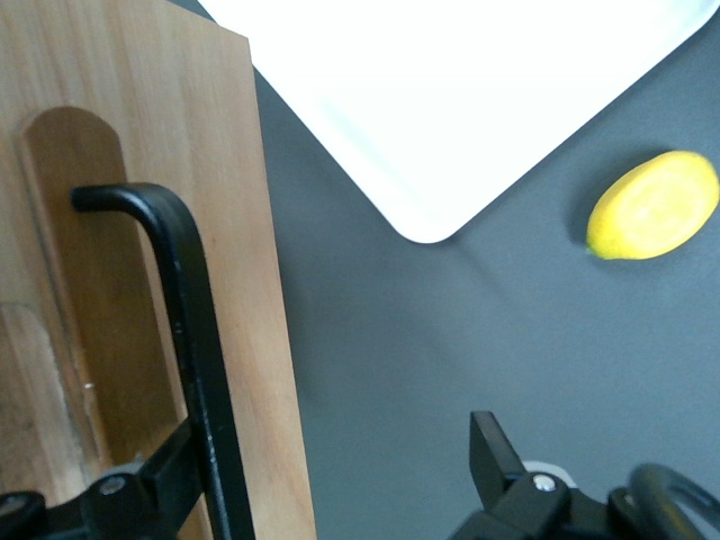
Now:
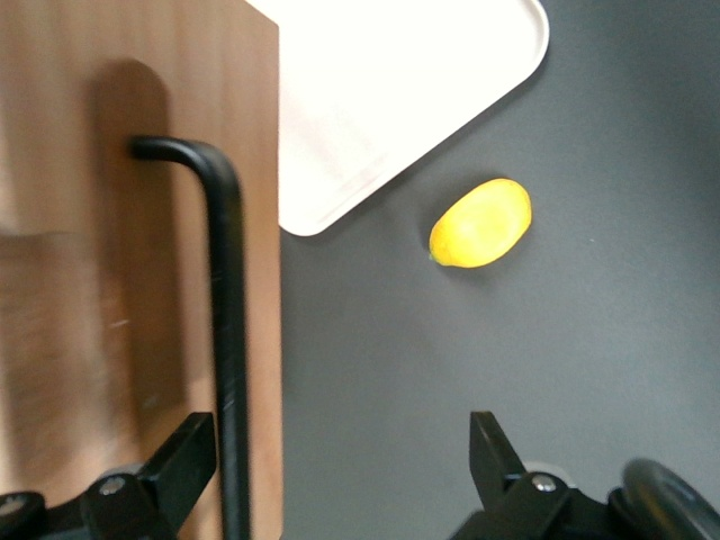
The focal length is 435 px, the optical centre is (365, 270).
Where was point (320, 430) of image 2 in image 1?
[456, 444]
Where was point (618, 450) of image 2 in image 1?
out of view
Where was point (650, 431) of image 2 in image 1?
out of view
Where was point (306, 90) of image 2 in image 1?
[422, 80]
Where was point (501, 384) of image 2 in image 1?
[671, 383]
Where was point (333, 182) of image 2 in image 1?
[460, 179]
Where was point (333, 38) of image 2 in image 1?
[451, 18]
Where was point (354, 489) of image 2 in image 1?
hidden
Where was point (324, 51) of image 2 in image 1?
[441, 34]
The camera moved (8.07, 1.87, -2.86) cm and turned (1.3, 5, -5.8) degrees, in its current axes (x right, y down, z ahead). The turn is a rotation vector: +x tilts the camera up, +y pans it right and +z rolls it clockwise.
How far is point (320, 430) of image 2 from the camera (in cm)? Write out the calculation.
Same point in image 1: (456, 444)
Lens distortion: small
With the camera's turn undone = (456, 444) rotated by (-1.3, -5, 5.8) degrees = (399, 460)
Disparity in x = 399 − 320 = 79 px
Pixels from centre = 399 − 365 = 34 px
Depth = (focal length × move right − pixels from centre × move ahead) / disparity = (435 × 8.07 − 34 × (-2.86)) / 79 = (3510.45 − (-97.24)) / 79 = 3607.69 / 79 = 45.7 cm
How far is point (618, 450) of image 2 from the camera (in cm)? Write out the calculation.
Same point in image 1: out of view, so can't triangulate
Estimated depth ≈ 36.9 cm
